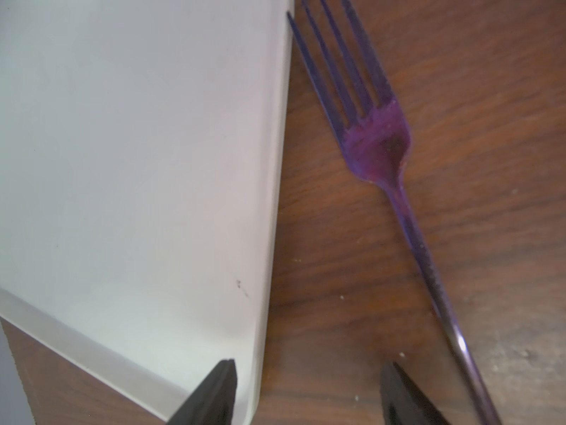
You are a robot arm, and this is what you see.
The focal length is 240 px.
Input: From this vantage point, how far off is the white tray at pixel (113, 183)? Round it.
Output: 6 inches.
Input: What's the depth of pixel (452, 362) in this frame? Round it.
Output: 3 inches.
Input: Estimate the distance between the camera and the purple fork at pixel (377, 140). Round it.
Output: 4 inches.
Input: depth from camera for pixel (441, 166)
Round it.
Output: 3 inches.
